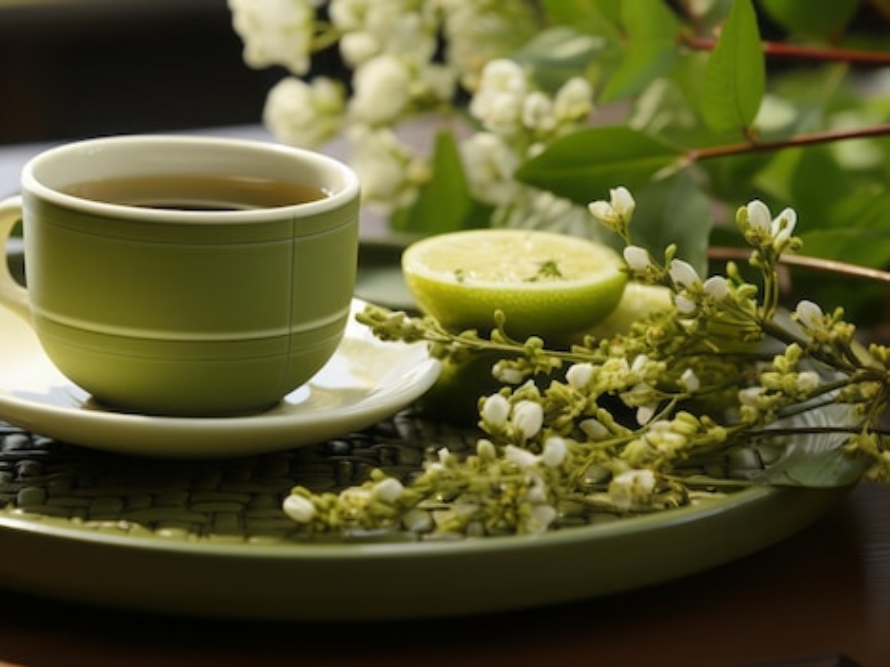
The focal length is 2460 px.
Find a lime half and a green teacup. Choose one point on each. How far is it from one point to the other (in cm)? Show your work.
Lime half: at (514, 280), depth ≈ 67.3 cm
Green teacup: at (179, 268), depth ≈ 60.6 cm
Offset across the image ≈ 8.9 cm
Depth offset = 67.3 − 60.6 = 6.7 cm
Straight-line distance = √(offset across the image² + depth offset²) = √(8.9² + 6.7²) = 11.1 cm
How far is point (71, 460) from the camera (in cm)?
62.9
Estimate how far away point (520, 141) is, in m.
0.797
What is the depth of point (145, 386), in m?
0.624
